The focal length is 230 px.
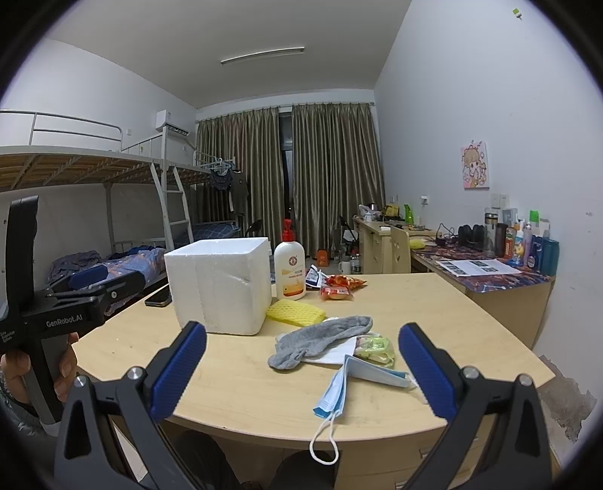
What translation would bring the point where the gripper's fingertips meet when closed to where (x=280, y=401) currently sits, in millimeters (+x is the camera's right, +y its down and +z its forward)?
(-28, 145, 118)

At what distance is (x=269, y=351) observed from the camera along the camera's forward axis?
1.181 feet

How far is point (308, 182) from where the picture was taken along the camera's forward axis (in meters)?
3.640

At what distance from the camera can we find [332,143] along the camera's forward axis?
3.478m

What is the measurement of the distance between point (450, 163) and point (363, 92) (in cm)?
287.1

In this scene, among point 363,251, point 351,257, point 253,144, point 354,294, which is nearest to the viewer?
point 354,294

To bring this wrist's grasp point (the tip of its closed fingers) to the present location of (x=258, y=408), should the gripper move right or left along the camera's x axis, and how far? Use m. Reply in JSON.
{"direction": "left", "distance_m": 0.054}

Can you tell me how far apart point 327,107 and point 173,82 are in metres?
2.623

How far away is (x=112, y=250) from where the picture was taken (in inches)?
79.65

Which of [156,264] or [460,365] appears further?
[156,264]

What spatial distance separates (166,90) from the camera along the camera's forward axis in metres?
2.559

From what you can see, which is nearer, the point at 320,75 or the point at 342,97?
the point at 320,75

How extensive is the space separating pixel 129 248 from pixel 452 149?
10.807ft

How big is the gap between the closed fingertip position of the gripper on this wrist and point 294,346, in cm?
24.5

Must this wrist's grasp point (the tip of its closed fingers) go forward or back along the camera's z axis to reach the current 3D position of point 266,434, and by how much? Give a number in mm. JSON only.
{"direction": "forward", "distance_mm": 66}

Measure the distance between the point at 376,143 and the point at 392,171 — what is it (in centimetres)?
82.1

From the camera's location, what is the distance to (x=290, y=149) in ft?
12.206

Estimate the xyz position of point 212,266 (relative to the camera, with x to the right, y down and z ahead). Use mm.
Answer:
(-153, 17, 376)

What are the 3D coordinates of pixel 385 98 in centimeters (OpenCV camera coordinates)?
(124.8, -235.1, 269.4)

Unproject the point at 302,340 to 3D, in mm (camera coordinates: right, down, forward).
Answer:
(0, 136, 357)

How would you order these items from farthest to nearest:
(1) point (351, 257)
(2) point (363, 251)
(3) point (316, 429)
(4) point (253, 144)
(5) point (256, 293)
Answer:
(4) point (253, 144) → (1) point (351, 257) → (2) point (363, 251) → (5) point (256, 293) → (3) point (316, 429)

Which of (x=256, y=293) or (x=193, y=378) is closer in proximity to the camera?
(x=193, y=378)

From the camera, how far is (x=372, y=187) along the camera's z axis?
3548 millimetres

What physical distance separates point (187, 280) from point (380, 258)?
1.705 metres

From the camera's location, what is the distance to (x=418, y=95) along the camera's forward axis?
163.9 centimetres

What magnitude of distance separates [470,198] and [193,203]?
4.107 metres

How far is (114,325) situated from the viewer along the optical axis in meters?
0.395
